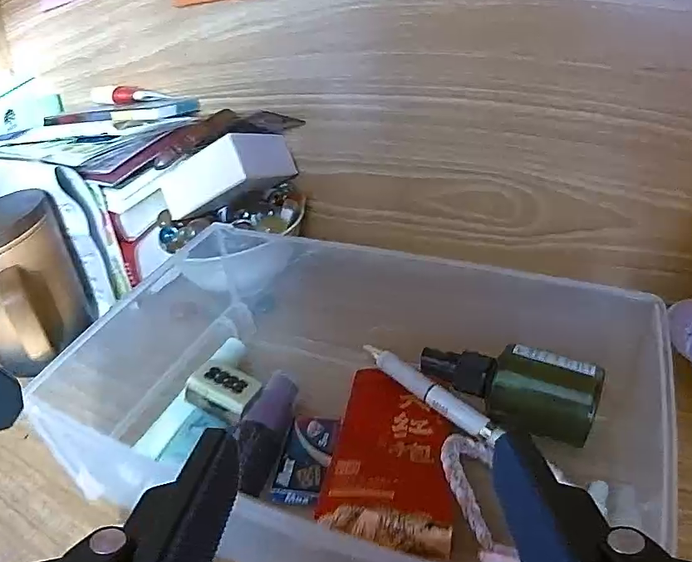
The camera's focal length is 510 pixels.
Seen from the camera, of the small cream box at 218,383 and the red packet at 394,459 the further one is the small cream box.
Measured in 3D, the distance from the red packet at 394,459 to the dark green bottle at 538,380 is 76 mm.
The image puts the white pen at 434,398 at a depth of 250 mm.
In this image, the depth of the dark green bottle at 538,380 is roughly 224 mm.
